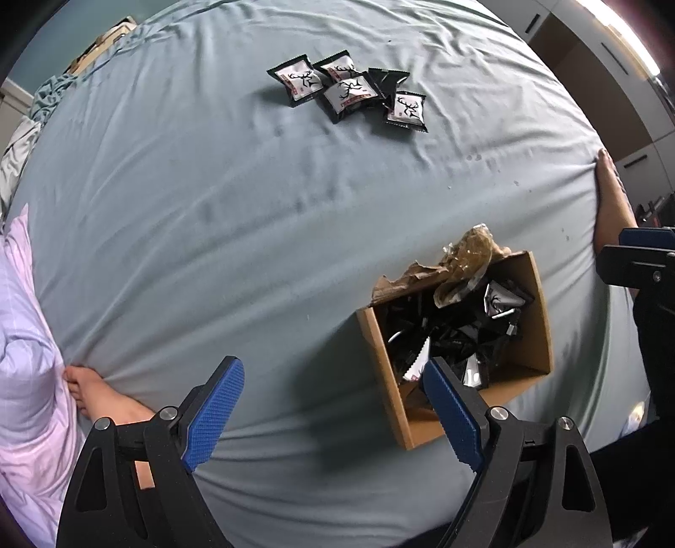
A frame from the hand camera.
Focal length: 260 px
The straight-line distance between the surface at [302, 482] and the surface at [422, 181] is 0.387 m.
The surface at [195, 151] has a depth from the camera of 0.266 m.
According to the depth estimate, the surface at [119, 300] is 0.258 m from the camera.
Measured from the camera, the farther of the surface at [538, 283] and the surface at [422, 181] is the surface at [422, 181].
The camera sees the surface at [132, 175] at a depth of 0.265 m.
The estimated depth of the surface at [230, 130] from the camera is 0.267 m.
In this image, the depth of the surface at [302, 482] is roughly 0.251 m.
